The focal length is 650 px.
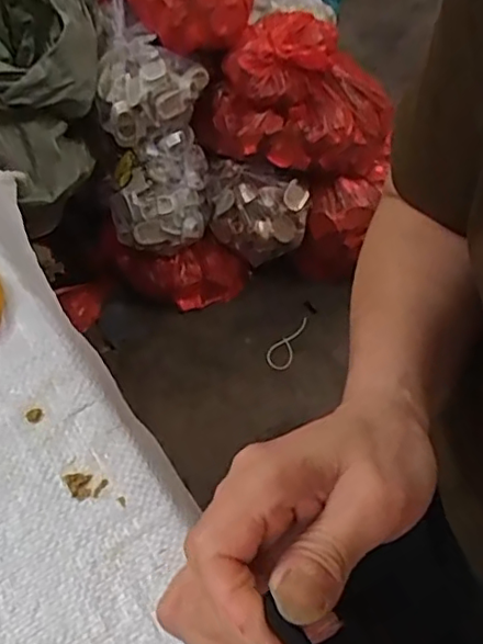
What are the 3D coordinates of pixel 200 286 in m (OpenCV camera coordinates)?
(-0.080, -0.068, 1.272)

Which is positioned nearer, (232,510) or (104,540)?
(232,510)

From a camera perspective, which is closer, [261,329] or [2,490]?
[2,490]

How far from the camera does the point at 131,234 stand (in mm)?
1224

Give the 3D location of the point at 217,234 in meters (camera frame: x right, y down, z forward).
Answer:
(-0.045, -0.167, 1.254)

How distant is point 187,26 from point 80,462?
3.263ft

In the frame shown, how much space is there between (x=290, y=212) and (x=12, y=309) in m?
0.885

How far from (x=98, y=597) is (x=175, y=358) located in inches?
37.00

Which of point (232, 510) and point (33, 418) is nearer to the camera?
point (232, 510)

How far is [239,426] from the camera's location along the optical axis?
46.44 inches

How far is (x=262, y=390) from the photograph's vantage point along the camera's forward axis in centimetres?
121.3

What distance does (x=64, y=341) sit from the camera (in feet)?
1.252

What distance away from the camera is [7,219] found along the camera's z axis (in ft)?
1.668

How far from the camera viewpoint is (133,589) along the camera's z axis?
0.949ft

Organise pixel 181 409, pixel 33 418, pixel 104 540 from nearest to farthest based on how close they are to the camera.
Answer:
pixel 104 540 → pixel 33 418 → pixel 181 409

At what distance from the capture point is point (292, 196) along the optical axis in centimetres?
122.2

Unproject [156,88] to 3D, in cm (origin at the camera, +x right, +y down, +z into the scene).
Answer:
(-14.4, -39.5, 112.9)

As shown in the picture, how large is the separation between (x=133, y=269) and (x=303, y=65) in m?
0.484

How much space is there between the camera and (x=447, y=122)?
298 mm

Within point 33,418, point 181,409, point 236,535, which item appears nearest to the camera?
point 236,535

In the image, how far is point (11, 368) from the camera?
1.200ft

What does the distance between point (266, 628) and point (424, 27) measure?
2.129m

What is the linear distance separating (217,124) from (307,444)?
3.557ft
